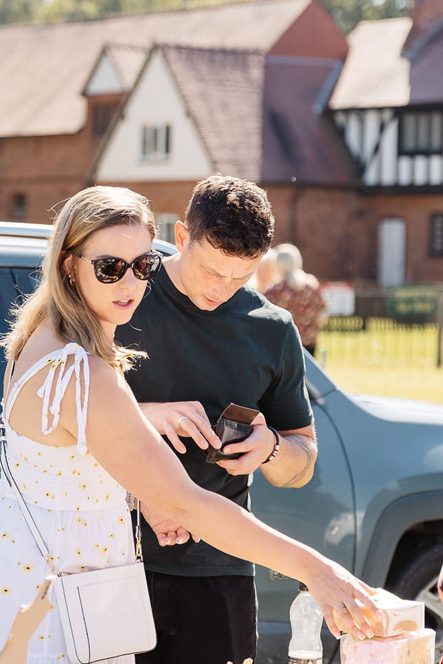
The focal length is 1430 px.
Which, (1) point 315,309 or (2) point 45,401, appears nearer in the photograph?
(2) point 45,401

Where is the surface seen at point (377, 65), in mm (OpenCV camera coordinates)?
(5030, -8583, 45641)

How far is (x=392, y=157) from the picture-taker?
4424 cm

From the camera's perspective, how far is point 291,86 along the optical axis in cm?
4551

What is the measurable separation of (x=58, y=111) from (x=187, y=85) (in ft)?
26.3

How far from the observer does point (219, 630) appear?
13.1 ft

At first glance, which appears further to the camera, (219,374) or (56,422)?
(219,374)

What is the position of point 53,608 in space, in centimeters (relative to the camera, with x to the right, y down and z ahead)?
(-37, 61, 317)

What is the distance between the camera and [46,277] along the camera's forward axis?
3.27 meters

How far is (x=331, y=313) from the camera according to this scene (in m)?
36.4

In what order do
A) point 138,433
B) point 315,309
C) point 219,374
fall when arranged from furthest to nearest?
point 315,309 > point 219,374 > point 138,433

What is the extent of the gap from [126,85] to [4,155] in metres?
6.58

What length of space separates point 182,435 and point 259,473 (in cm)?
196

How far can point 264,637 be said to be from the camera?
5500 millimetres

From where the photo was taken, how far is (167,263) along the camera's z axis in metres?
4.10

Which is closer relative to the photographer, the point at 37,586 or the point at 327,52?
the point at 37,586

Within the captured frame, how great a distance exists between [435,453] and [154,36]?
47633mm

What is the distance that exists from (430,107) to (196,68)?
7.33 metres

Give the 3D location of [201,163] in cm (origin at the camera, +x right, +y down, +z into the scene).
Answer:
(-60, -509, 4301)

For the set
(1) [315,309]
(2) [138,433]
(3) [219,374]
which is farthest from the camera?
(1) [315,309]

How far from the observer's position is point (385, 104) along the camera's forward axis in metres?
43.7

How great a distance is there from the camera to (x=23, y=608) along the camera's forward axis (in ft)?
8.44

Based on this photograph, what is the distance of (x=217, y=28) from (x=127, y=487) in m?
47.5
